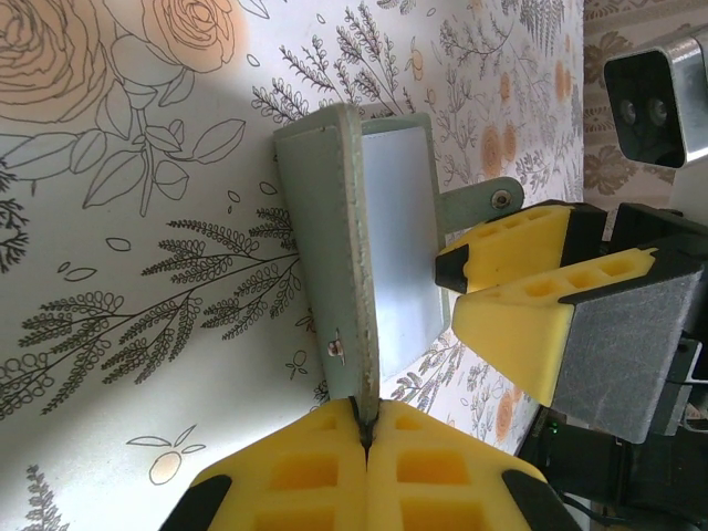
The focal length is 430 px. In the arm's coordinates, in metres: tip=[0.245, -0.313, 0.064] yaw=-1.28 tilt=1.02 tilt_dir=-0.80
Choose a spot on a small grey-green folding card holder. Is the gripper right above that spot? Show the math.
Small grey-green folding card holder: at (392, 232)
Where the gripper would land: (222, 384)
Offset right in the image ≈ 0.059 m
Offset up in the image ≈ 0.043 m
Image right, in the arm's axes = (cos(yaw), sin(yaw)) = (cos(-1.28), sin(-1.28)) = (0.287, -0.958)
Image up, in the arm's axes = (-sin(yaw), cos(yaw)) = (0.958, 0.287)
Move = offset right × image right + offset up × image up = 0.059 × (0.287, -0.958) + 0.043 × (0.958, 0.287) = (0.058, -0.044) m
Goal = tip + move = (0.245, -0.313) + (0.058, -0.044) = (0.303, -0.357) m
Distance to move = √(0.058² + (-0.044)²) = 0.073 m
Lined up (within 0.02 m)? 0.073 ≥ 0.02, so no
